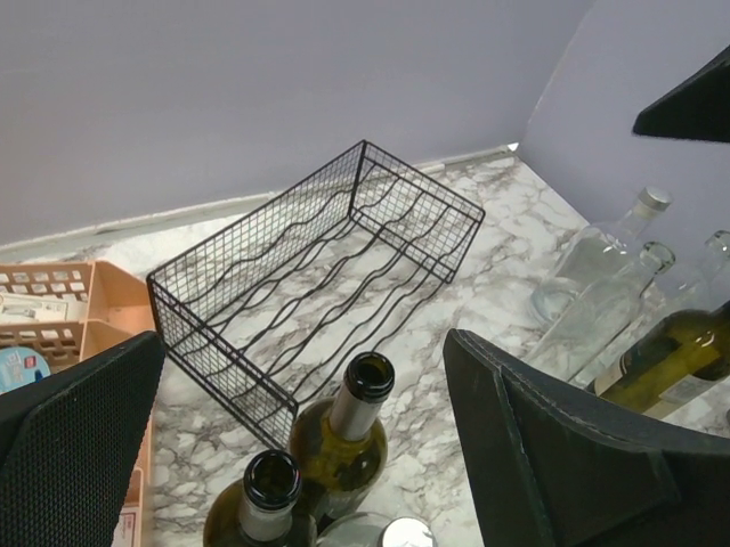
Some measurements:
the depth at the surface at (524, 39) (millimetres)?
Its depth is about 856mm.

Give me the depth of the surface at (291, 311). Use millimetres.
Roughly 655mm.

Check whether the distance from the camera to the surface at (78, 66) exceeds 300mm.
yes

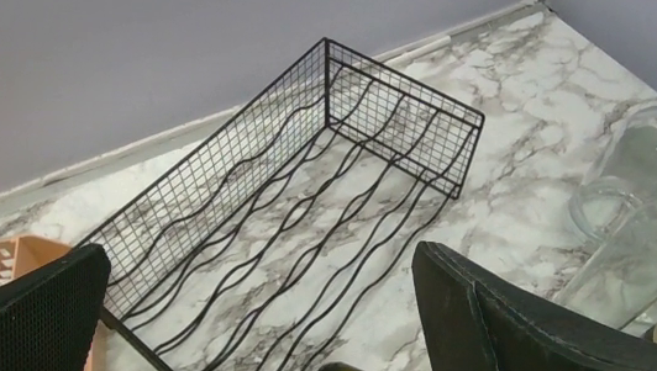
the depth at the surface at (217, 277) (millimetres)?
Its depth is about 583mm.

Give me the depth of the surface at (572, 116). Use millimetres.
Roughly 737mm.

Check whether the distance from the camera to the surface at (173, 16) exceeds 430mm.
yes

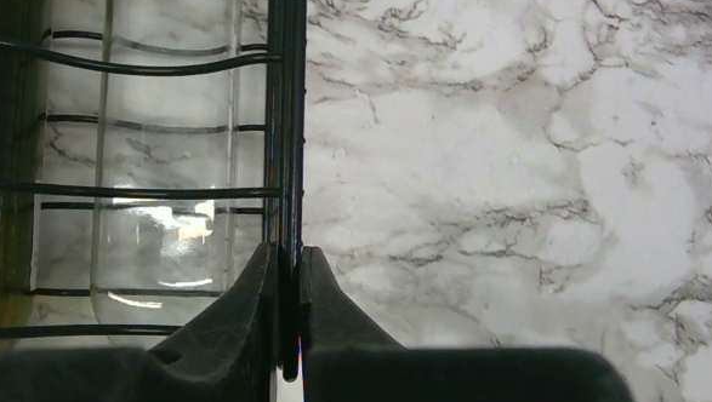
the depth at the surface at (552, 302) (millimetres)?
Its depth is about 311mm.

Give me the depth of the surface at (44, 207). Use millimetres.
Roughly 245mm.

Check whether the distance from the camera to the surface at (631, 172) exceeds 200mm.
yes

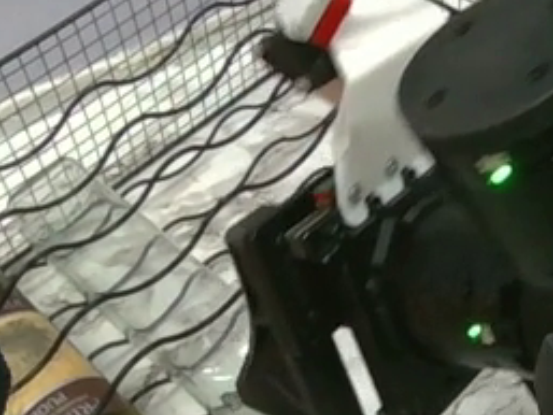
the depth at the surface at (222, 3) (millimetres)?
Its depth is about 753mm.

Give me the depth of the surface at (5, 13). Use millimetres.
Roughly 669mm.

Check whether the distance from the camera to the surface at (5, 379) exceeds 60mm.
yes

